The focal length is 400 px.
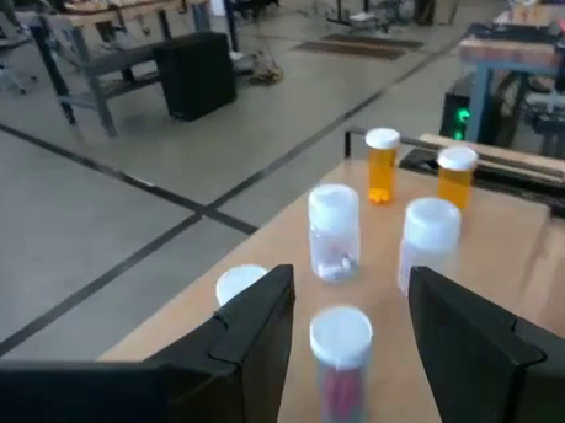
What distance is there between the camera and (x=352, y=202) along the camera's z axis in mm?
247

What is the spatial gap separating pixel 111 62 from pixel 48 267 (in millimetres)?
1636

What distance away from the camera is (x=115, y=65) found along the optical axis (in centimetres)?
288.7

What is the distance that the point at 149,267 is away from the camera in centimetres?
176.5

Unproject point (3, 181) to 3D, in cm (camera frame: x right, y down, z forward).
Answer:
(-169.1, -18.2, 259.3)

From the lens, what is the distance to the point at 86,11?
2.689 meters

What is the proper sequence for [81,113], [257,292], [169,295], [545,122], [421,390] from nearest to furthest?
[257,292] < [421,390] < [169,295] < [545,122] < [81,113]

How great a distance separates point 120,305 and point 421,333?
1.676 m

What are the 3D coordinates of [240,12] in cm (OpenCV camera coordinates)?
(-46.1, -224.5, 458.0)

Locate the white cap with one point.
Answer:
(244, 284)

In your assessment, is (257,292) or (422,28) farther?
(422,28)

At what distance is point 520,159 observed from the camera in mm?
660

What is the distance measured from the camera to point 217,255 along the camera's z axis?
1.767 metres

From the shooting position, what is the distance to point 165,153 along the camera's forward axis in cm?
268.9

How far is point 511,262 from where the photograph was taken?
267mm

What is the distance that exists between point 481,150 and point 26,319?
5.575 ft

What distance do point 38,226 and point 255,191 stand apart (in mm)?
1103

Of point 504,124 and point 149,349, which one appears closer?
point 149,349
